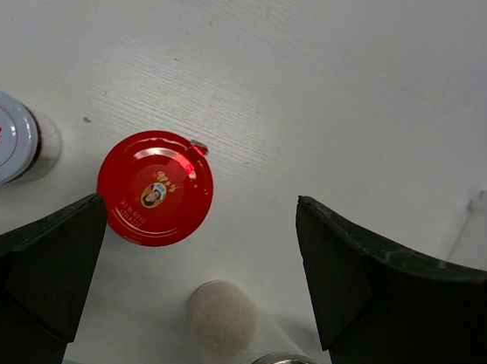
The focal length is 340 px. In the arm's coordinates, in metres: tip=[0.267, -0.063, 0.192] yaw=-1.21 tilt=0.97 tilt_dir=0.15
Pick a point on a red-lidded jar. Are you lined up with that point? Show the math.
Red-lidded jar: at (155, 180)
Where the gripper would land if lowered vertically: (179, 198)
Gap right in the image ~ -0.013 m
Gap up in the image ~ 0.010 m
Image right, in the arm's axes = (cos(yaw), sin(yaw)) = (cos(-1.21), sin(-1.21)) = (0.353, -0.936)
Image up, in the arm's axes = (-sin(yaw), cos(yaw)) = (0.936, 0.353)
Move = gap right * image right + gap up * image up = -0.013 * (0.353, -0.936) + 0.010 * (0.936, 0.353) = (0.005, 0.016) m
Goal = tip + move = (0.267, -0.063) + (0.005, 0.016) = (0.272, -0.047) m
Length of the move = sqrt(0.005**2 + 0.016**2) = 0.017 m
Lined up (within 0.02 m)? 0.017 < 0.02, so yes
